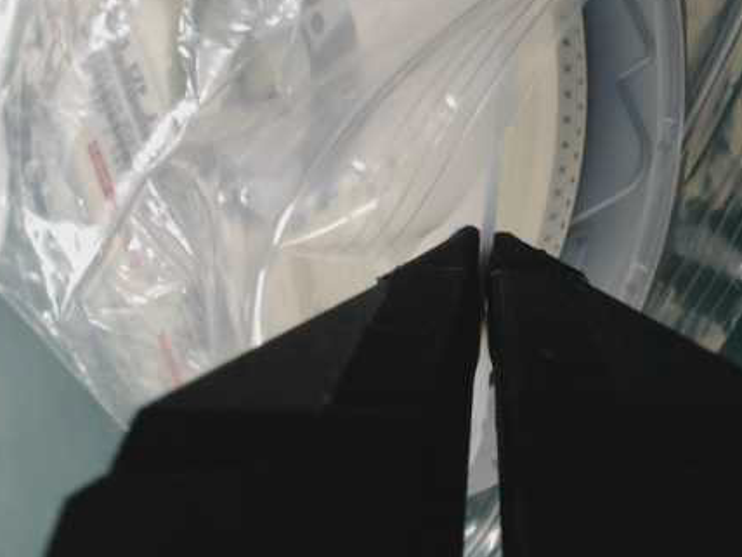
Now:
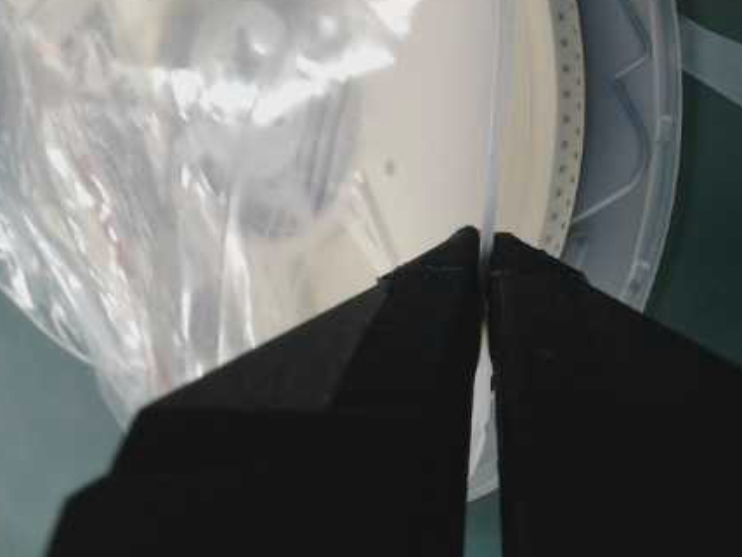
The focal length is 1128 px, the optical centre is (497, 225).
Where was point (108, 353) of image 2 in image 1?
hidden
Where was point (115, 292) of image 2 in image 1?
hidden
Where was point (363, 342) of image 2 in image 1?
on the gripper
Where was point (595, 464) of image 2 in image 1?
on the gripper
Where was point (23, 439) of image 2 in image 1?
hidden
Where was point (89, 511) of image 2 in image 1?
on the gripper
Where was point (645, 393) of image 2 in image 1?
on the gripper
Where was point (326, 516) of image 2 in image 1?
on the gripper
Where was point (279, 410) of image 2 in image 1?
on the gripper
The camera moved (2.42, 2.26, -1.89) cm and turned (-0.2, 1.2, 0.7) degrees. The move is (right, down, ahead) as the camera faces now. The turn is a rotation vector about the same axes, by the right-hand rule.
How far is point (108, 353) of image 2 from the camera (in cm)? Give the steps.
In image 1: hidden, so can't triangulate
Depth ~ 25.9 cm
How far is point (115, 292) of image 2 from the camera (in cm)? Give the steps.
In image 1: hidden, so can't triangulate
Depth ~ 25.4 cm
